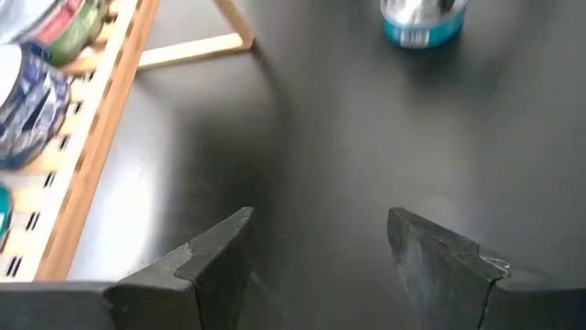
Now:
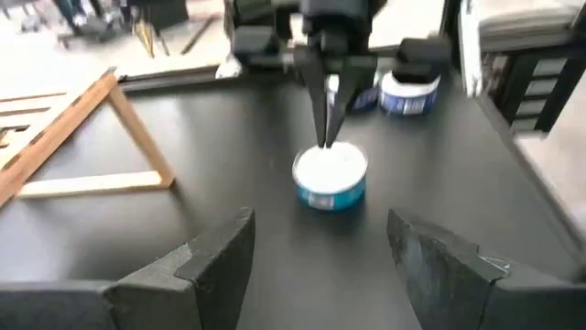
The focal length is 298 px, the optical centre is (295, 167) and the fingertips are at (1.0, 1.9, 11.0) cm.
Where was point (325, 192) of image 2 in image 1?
[420, 25]
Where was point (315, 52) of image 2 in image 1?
out of view
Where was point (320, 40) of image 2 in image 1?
out of view
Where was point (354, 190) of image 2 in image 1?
[454, 20]
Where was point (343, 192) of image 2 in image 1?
[441, 24]
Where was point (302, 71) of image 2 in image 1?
out of view
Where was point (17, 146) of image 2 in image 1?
[127, 12]
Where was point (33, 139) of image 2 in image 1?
[137, 4]
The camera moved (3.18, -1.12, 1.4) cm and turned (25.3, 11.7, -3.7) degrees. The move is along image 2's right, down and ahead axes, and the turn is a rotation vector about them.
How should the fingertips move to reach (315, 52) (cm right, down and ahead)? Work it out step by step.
In image 1: out of view, so can't triangulate
Estimated depth ~ 26.2 cm
Right of the camera = (x - centre x) * depth / focal length = (315 - 295) * 26.2 / 298 = 1.8 cm
Down from the camera = (y - centre y) * depth / focal length = (52 - 167) * 26.2 / 298 = -10.1 cm
From the fingertips = (right, down, depth) - fingertips = (1.8, -10.1, 26.2) - (1.0, 1.9, 11.0) = (0.8, -12.0, 15.2) cm
Is that point where the fingertips would close? no
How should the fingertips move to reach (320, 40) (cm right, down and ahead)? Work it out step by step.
In image 1: out of view, so can't triangulate
Estimated depth ~ 26.0 cm
Right of the camera = (x - centre x) * depth / focal length = (320 - 295) * 26.0 / 298 = 2.2 cm
Down from the camera = (y - centre y) * depth / focal length = (40 - 167) * 26.0 / 298 = -11.1 cm
From the fingertips = (right, down, depth) - fingertips = (2.2, -11.1, 26.0) - (1.0, 1.9, 11.0) = (1.2, -13.0, 15.0) cm
Is that point where the fingertips would close? no
